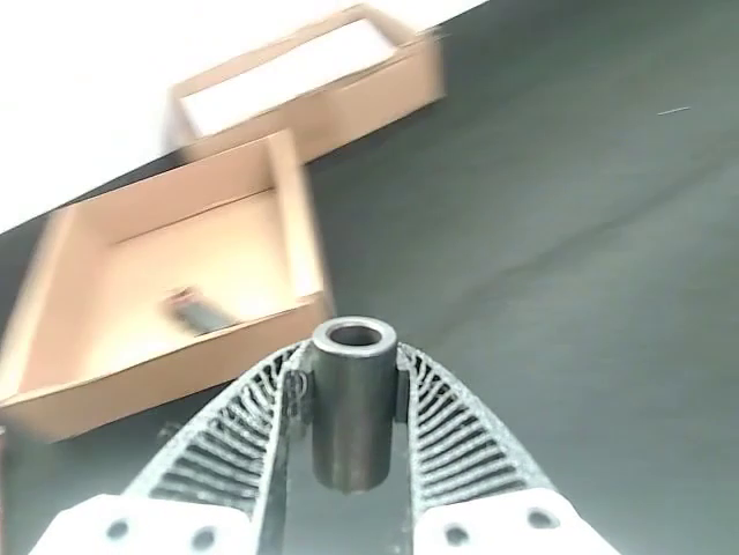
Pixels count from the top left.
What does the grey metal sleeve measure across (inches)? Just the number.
0.8
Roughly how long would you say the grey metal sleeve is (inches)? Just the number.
1.7
